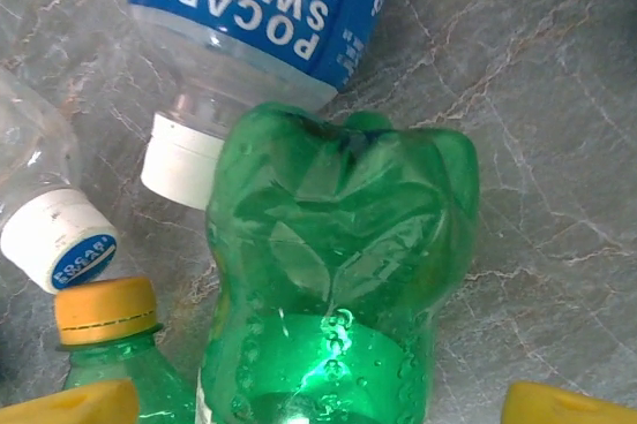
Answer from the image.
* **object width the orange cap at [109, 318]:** 0.018 m
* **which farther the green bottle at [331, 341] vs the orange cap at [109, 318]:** The orange cap
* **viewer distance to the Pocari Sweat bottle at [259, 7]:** 0.092 m
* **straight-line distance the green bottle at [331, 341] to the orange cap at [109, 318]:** 0.080 m
